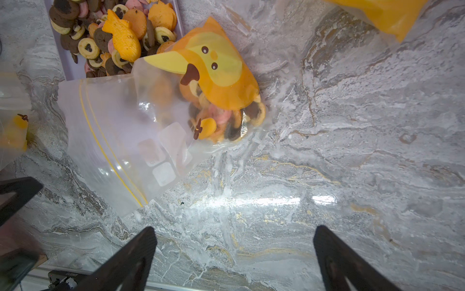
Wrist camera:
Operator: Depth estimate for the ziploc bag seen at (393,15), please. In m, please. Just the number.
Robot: 0.148
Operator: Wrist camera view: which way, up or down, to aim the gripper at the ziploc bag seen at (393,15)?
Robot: up
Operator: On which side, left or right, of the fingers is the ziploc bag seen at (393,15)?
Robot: right
